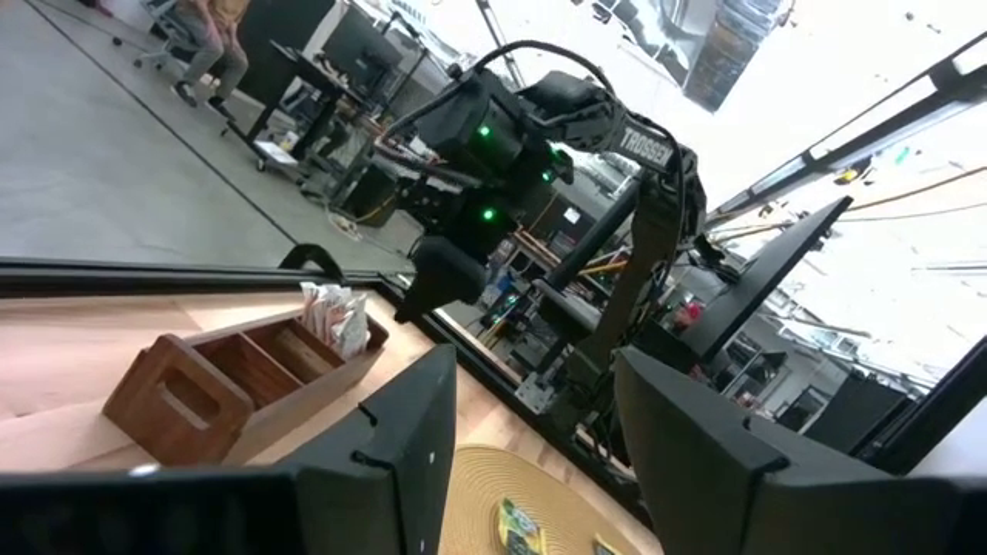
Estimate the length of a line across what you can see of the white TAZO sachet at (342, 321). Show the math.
Physical size ~ 6.5 cm
Endpoints: (301, 321), (366, 321)
Size in pixels = 366 - 301 = 65 px
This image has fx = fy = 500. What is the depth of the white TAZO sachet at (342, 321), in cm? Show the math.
Depth = focal length * physical size / size in pixels = 500 * 6.5 / 65 = 50.0 cm
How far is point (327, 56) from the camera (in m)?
4.033
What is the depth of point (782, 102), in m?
3.431
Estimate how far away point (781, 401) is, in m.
4.379
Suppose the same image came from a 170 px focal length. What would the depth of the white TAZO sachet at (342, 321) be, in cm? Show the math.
Depth = focal length * physical size / size in pixels = 170 * 6.5 / 65 = 17.0 cm
